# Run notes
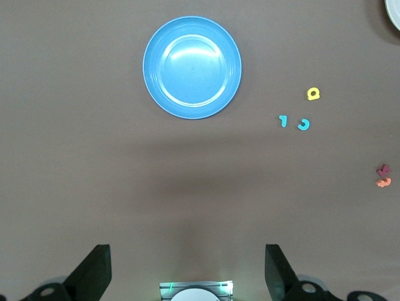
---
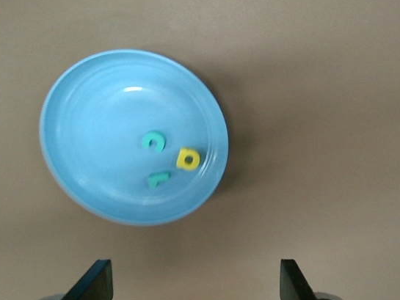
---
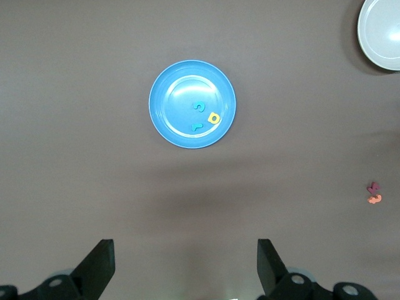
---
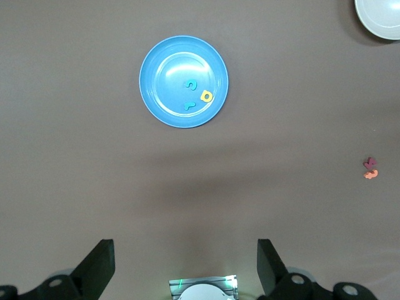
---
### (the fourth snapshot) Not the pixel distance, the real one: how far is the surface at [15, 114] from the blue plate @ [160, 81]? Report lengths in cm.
~36.7 cm

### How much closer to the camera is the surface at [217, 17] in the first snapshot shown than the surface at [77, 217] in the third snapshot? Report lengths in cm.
11.1 cm

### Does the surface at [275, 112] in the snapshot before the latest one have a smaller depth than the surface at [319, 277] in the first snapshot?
Yes

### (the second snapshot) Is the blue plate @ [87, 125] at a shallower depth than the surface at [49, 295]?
Yes

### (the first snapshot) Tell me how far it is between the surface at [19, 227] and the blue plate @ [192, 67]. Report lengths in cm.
~57.8 cm

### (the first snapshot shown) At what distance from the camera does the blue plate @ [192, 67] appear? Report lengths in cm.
~53.9 cm

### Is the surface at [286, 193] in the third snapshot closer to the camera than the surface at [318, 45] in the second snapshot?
No

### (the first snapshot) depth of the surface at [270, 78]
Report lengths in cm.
~54.9 cm

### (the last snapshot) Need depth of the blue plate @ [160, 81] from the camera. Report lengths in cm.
~55.1 cm

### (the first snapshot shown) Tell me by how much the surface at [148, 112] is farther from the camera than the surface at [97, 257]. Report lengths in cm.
~43.9 cm

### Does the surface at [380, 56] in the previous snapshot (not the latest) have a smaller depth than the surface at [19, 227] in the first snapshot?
Yes

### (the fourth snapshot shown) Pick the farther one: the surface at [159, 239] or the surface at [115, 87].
The surface at [159, 239]

